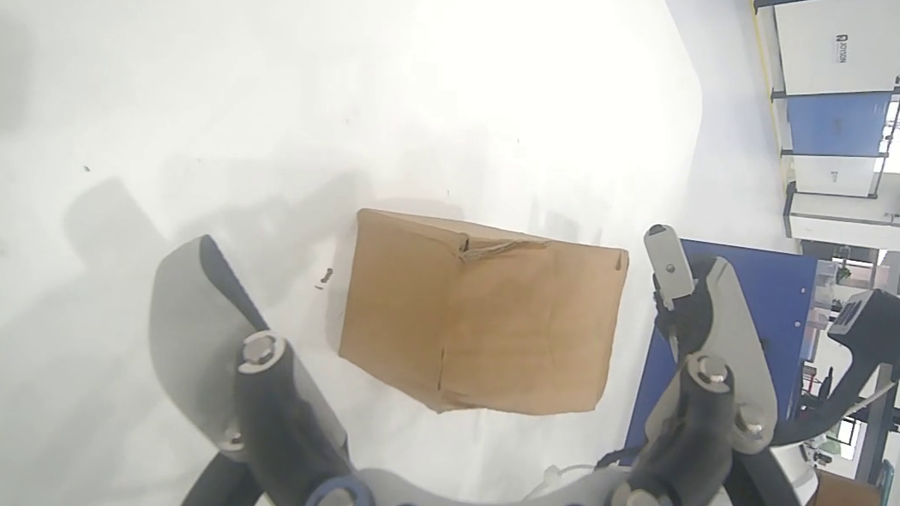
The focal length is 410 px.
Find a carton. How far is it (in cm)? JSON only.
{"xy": [477, 328], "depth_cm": 16.4}
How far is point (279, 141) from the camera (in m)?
0.180
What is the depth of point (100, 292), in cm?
14.0
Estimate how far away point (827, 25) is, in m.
3.256
